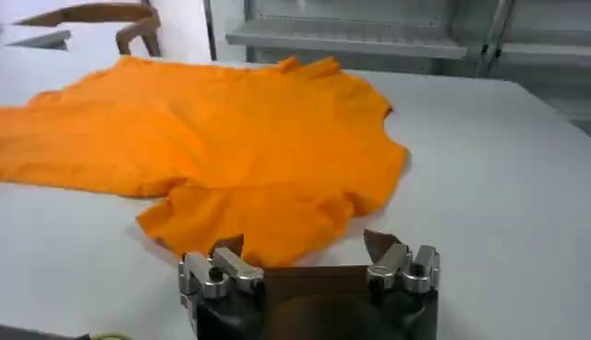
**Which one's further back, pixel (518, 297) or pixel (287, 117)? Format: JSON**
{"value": "pixel (287, 117)"}

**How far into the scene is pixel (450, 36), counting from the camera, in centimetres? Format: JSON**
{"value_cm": 125}

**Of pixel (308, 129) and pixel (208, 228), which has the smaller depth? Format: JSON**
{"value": "pixel (208, 228)"}

